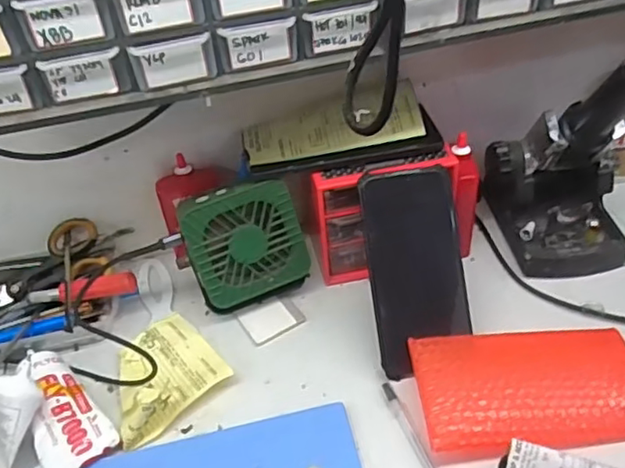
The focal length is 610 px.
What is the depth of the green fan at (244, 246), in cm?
55.6
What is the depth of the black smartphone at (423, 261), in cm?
51.1
